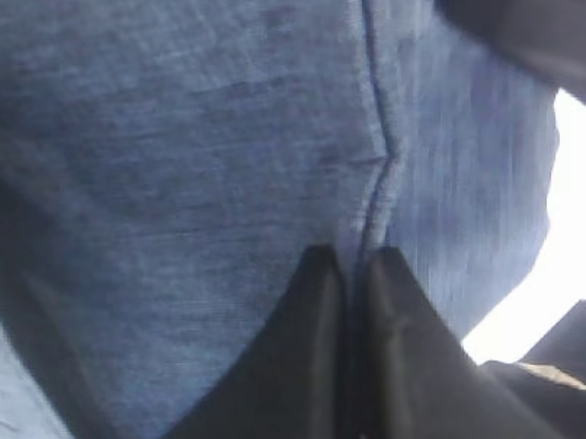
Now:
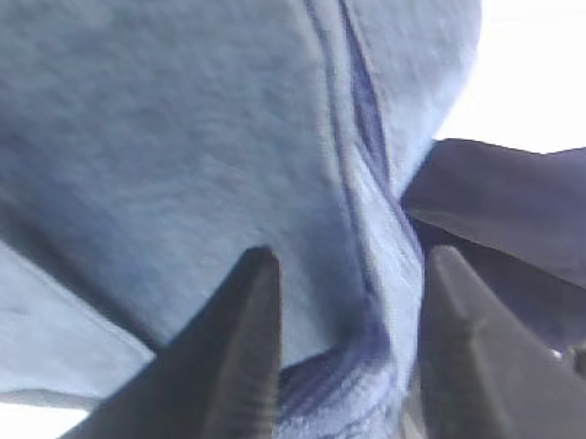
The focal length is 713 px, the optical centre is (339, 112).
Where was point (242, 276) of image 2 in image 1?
on the gripper
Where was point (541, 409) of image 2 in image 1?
on the gripper
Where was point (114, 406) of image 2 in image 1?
on the gripper
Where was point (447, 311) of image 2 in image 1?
on the gripper
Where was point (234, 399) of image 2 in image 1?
on the gripper
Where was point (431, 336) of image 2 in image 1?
on the gripper
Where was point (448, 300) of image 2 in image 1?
on the gripper
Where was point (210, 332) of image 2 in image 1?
on the gripper
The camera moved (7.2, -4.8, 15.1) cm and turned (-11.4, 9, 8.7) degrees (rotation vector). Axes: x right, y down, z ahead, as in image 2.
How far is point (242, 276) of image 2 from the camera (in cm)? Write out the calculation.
In image 1: it moves with the camera, so can't triangulate
Estimated depth ≈ 10.3 cm
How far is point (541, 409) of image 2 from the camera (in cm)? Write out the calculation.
In image 1: it moves with the camera, so can't triangulate
Estimated depth ≈ 7.3 cm
